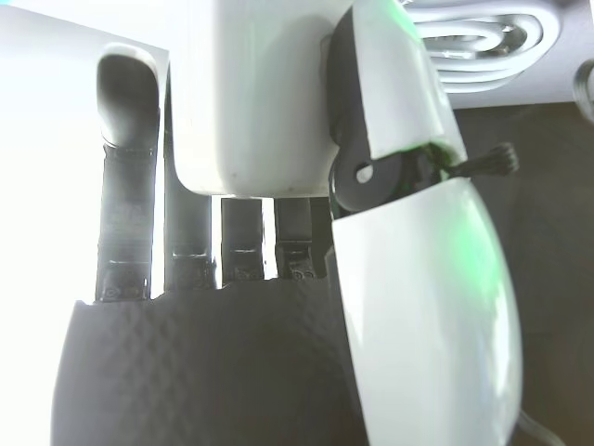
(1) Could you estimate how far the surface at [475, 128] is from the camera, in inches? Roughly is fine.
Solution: 21 in
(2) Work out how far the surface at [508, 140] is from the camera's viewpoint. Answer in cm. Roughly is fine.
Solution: 50 cm
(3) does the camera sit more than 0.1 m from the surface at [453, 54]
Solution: yes
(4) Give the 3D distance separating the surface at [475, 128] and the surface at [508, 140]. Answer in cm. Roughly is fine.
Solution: 6 cm
